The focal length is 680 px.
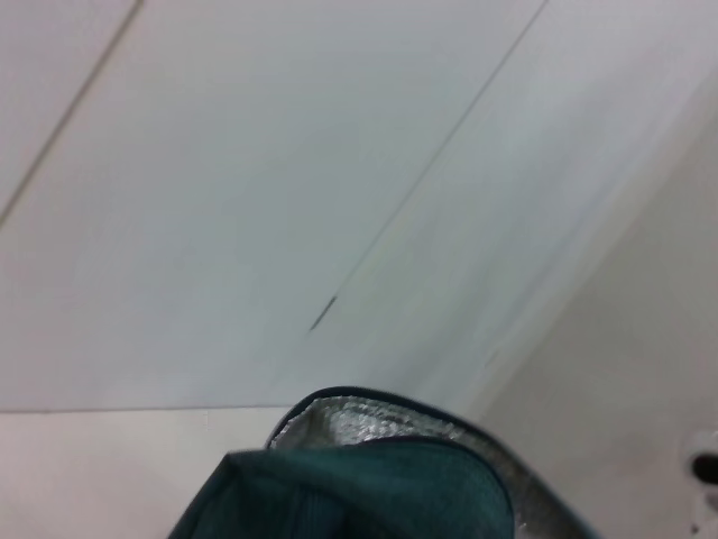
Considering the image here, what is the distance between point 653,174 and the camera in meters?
1.446

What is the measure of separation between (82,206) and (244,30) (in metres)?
0.137

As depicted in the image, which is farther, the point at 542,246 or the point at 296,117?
the point at 542,246

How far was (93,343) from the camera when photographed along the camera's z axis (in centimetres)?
47.2

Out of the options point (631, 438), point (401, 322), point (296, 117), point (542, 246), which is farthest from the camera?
point (631, 438)

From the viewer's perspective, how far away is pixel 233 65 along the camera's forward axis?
1.341ft

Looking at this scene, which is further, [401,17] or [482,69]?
[482,69]

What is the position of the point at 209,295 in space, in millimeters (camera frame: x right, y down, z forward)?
(-112, 18, 536)

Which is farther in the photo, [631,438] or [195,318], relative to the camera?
[631,438]

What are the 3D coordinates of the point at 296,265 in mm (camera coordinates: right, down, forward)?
(-49, -6, 603)

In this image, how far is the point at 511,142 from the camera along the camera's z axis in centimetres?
77.7

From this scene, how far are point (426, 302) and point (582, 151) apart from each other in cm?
32.6

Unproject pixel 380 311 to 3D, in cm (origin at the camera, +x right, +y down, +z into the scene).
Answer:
(3.5, 4.7, 80.8)

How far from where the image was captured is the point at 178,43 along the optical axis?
370mm

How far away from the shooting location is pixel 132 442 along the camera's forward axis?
0.526m

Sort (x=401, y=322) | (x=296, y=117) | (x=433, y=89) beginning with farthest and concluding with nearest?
(x=401, y=322), (x=433, y=89), (x=296, y=117)

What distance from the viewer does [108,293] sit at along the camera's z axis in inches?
17.76

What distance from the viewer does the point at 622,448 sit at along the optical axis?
5.142ft

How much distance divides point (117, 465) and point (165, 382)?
0.305 feet

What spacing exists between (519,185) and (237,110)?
0.536 m

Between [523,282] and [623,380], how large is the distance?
0.548m

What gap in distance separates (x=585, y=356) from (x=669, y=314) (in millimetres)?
205

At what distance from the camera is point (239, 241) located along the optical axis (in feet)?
1.709
